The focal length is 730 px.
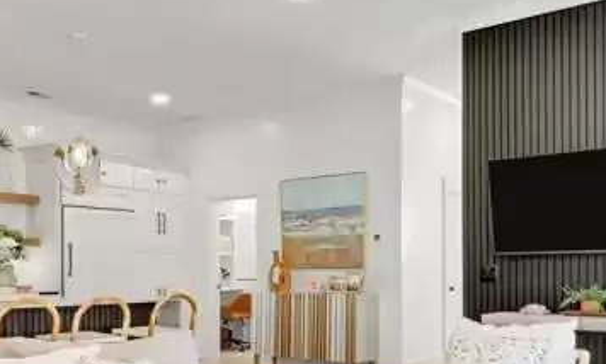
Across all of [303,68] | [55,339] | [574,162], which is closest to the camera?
[55,339]

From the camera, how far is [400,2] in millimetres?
5097

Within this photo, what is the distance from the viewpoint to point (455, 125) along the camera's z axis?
8.05 meters

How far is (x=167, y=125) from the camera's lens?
354 inches

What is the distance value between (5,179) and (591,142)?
537cm

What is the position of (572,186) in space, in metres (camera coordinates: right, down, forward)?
(1.85, 0.04, 5.16)

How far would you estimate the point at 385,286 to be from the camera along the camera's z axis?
7018mm

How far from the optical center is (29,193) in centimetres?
748

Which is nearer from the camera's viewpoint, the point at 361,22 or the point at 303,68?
the point at 361,22

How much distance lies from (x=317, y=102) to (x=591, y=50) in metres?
3.08

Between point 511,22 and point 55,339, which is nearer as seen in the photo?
point 55,339

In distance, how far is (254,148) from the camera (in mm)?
8273

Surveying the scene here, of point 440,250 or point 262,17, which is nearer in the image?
point 262,17

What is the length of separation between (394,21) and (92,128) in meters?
4.25

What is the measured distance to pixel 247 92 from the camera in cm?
744

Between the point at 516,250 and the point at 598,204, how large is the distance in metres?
0.64

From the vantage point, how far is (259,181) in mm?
8168

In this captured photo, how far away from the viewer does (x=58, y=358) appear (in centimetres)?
271

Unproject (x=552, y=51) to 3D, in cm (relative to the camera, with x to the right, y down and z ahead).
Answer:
(176, -90, 540)

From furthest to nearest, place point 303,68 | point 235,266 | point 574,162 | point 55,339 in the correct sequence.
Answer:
point 235,266 → point 303,68 → point 574,162 → point 55,339

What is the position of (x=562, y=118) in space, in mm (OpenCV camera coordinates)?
(1814, -432, 5315)

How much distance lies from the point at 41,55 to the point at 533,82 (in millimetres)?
3864

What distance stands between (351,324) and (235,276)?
156 inches
